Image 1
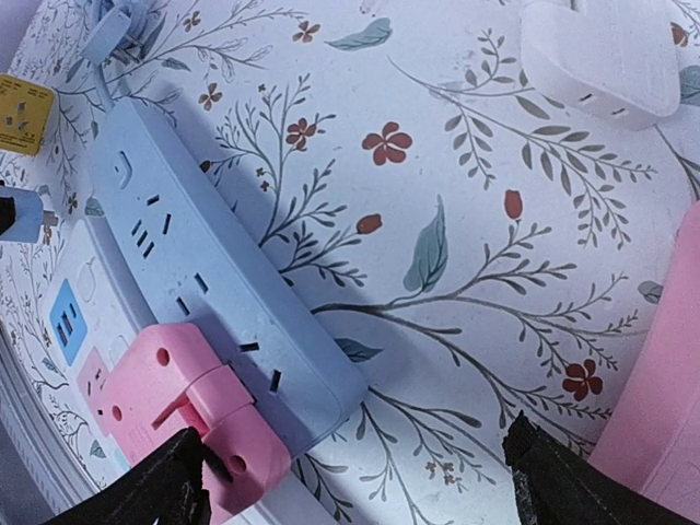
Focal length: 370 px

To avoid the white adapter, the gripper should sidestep left.
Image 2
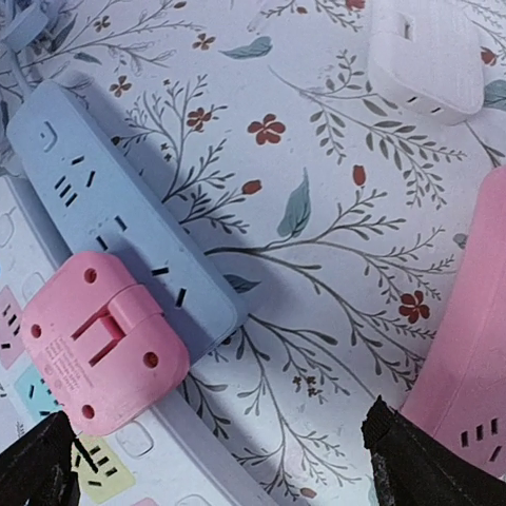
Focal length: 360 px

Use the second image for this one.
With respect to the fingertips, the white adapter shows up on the right side of the frame.
